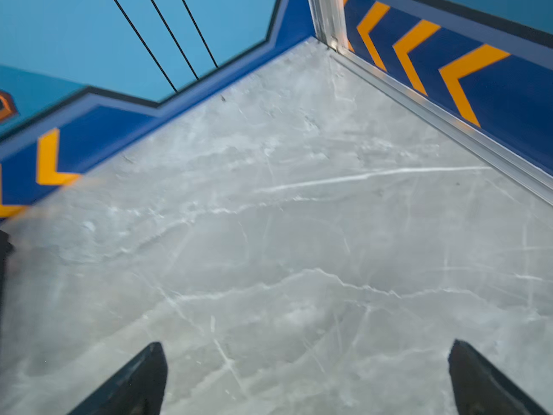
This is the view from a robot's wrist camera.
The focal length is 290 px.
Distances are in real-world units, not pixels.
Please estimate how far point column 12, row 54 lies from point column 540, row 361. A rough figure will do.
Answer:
0.57 m
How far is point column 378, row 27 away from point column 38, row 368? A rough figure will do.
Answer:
0.53 m
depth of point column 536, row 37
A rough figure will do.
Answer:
0.21 m
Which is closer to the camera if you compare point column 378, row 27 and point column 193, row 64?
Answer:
point column 378, row 27
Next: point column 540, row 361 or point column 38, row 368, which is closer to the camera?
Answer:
point column 540, row 361
